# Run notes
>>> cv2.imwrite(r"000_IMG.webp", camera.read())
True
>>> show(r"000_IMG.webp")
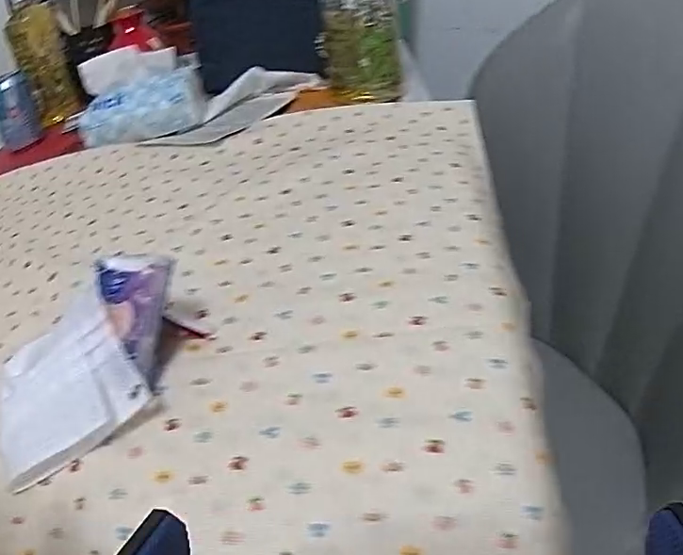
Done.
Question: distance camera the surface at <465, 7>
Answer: 951 millimetres.

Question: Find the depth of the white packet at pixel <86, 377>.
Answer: 277 millimetres.

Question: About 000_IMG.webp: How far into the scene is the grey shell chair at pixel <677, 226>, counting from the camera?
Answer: 503 millimetres.

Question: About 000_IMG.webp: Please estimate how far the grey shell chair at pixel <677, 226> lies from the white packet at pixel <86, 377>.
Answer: 526 millimetres.

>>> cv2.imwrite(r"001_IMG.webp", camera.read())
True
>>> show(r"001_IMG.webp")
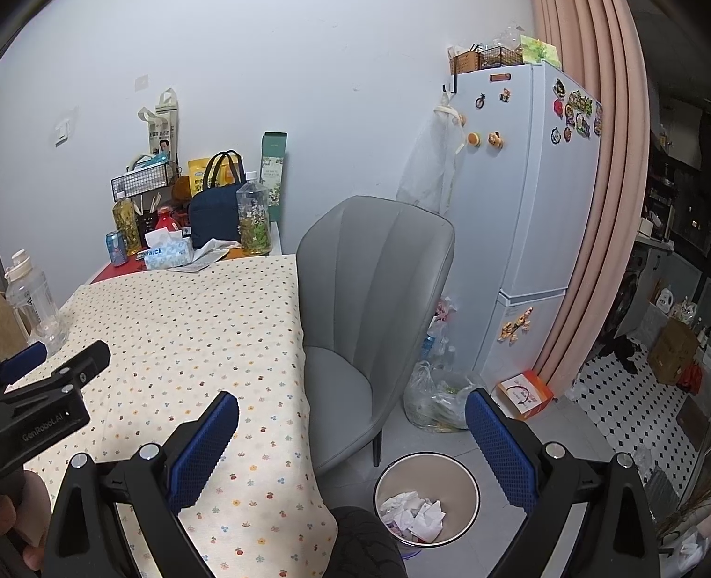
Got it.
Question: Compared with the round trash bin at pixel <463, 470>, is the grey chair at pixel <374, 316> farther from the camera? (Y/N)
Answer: Y.

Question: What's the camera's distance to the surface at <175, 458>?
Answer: 60 millimetres.

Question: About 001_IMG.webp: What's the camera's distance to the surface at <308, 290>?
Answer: 839 millimetres.

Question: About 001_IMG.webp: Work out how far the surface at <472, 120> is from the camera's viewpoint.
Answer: 932 millimetres.

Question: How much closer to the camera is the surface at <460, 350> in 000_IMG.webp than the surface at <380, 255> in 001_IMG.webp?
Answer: 442 millimetres.

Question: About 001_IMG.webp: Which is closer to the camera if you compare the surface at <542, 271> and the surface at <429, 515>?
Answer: The surface at <429, 515>.

